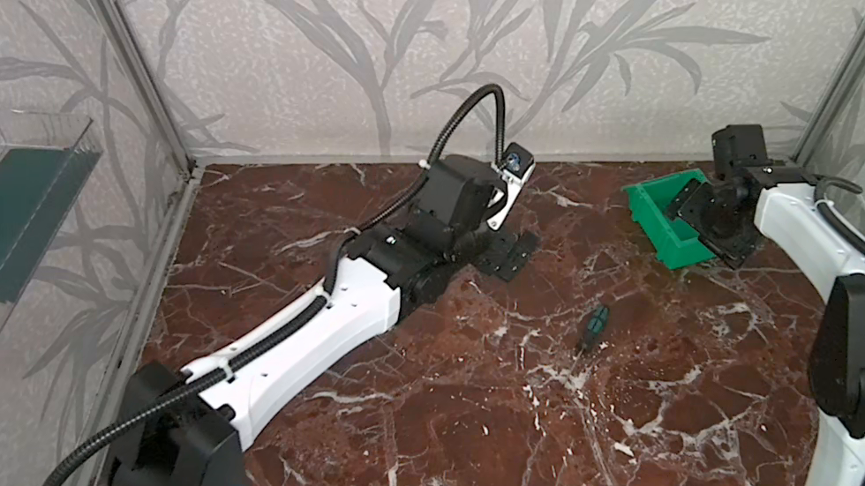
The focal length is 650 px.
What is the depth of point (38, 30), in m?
0.871
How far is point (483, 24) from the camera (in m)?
1.063
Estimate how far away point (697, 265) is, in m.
1.091
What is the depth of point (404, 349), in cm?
98.5
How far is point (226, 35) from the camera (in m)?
1.066
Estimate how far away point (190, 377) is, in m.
0.463
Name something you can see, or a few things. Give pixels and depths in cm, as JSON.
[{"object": "green black screwdriver", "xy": [600, 319], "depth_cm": 99.7}]
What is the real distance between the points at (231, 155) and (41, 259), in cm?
60.3
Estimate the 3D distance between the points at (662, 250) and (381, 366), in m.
0.485
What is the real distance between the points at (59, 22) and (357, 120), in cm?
48.4
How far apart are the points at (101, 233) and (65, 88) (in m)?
0.227
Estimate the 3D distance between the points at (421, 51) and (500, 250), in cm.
49.4
